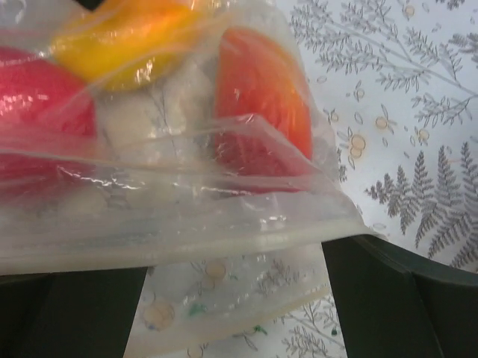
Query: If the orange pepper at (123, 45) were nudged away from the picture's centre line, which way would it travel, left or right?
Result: left
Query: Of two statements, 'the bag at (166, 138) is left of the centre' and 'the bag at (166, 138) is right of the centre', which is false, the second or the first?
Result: the second
